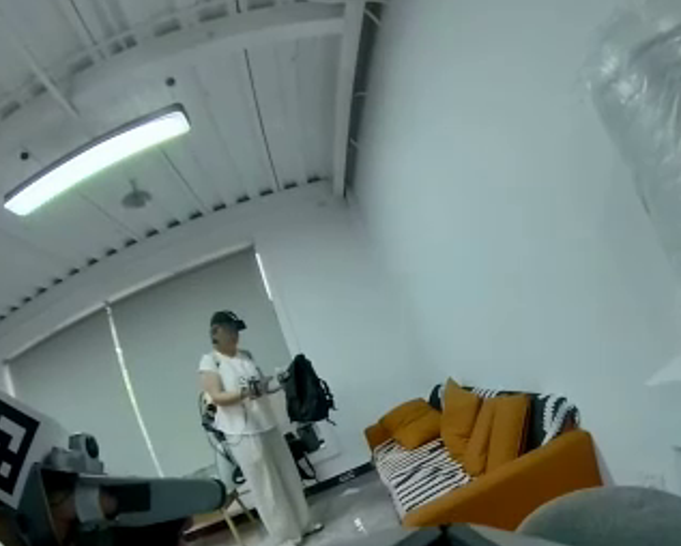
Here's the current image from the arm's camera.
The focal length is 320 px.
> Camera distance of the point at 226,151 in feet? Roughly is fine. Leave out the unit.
9
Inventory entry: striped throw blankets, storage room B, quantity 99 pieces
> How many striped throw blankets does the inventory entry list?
The entry lists 99 pieces.
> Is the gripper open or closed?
Can't tell from this view
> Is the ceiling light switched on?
Yes, it's lit
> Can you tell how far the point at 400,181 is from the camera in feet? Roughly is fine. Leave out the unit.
7
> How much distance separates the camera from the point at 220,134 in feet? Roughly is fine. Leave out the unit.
8
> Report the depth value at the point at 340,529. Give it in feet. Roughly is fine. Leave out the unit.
6
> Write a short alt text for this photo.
A person in light clothing holds a dark bag in a pale room with an orange sofa.
